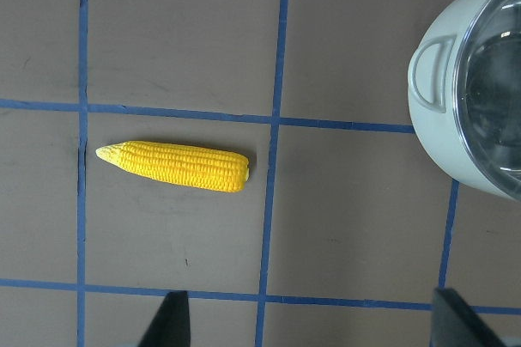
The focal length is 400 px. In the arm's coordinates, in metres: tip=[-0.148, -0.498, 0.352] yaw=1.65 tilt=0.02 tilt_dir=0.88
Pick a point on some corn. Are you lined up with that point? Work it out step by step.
Corn: pixel (211, 169)
Where the gripper would land: (282, 168)
Offset right in the image ≈ -0.083 m
Offset up in the image ≈ 0.008 m
Image right, in the arm's axes = (cos(yaw), sin(yaw)) = (cos(1.65), sin(1.65)) = (-0.079, 0.997)
Image up, in the arm's axes = (-sin(yaw), cos(yaw)) = (-0.997, -0.079)
Move = offset right · image right + offset up · image up = -0.083 · (-0.079, 0.997) + 0.008 · (-0.997, -0.079) = (-0.001, -0.083) m
Goal = tip + move = (-0.148, -0.498) + (-0.001, -0.083) = (-0.149, -0.581) m
Length of the move = √((-0.001)² + (-0.083)²) = 0.083 m
Lined up (within 0.02 m)? 0.083 ≥ 0.02, so no
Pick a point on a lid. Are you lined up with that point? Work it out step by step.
Lid: pixel (501, 73)
Where the gripper would land: (282, 168)
Offset right in the image ≈ 0.257 m
Offset up in the image ≈ 0.114 m
Image right, in the arm's axes = (cos(yaw), sin(yaw)) = (cos(1.65), sin(1.65)) = (-0.079, 0.997)
Image up, in the arm's axes = (-sin(yaw), cos(yaw)) = (-0.997, -0.079)
Move = offset right · image right + offset up · image up = 0.257 · (-0.079, 0.997) + 0.114 · (-0.997, -0.079) = (-0.134, 0.247) m
Goal = tip + move = (-0.148, -0.498) + (-0.134, 0.247) = (-0.282, -0.251) m
Length of the move = √((-0.134)² + 0.247²) = 0.281 m
Lined up (within 0.02 m)? 0.281 ≥ 0.02, so no
